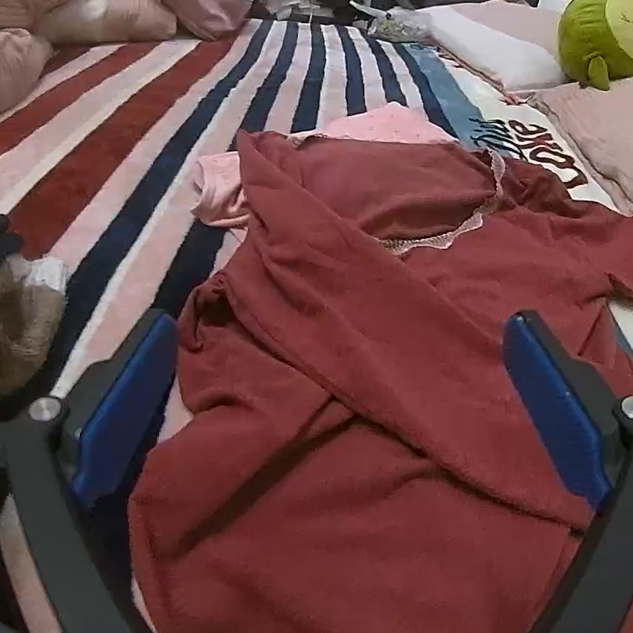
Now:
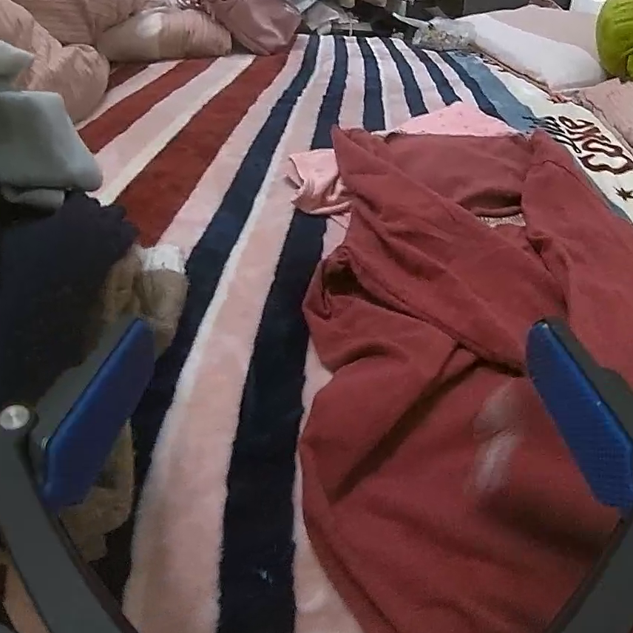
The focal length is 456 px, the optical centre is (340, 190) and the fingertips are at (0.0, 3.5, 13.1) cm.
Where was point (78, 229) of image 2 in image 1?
out of view
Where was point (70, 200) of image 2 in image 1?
out of view
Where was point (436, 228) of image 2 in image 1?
[326, 255]
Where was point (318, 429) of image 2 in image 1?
[152, 486]
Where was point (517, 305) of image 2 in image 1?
[414, 348]
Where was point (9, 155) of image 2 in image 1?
out of view
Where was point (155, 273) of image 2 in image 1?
[35, 290]
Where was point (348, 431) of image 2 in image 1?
[187, 491]
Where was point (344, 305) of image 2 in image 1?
[217, 338]
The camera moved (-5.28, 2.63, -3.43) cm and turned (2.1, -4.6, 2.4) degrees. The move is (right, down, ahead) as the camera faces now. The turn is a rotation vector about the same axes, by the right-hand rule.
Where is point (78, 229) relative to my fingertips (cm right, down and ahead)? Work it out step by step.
Match in image 1: out of view, so can't triangulate
Depth by eye ≈ 19.1 cm
Right of the camera ≈ -12.6 cm
Down from the camera ≈ 1.9 cm
Offset = (right, down, depth) − fingertips = (-12.6, 1.9, 19.1) − (0.0, 3.5, 13.1) = (-12.6, -1.6, 6.0) cm
Would closing now pinch that exact spot? no
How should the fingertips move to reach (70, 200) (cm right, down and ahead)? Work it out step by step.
Match in image 1: out of view, so can't triangulate
Depth by eye ≈ 21.5 cm
Right of the camera ≈ -14.6 cm
Down from the camera ≈ 0.5 cm
Offset = (right, down, depth) − fingertips = (-14.6, 0.5, 21.5) − (0.0, 3.5, 13.1) = (-14.6, -3.0, 8.4) cm
Would closing now pinch that exact spot? no
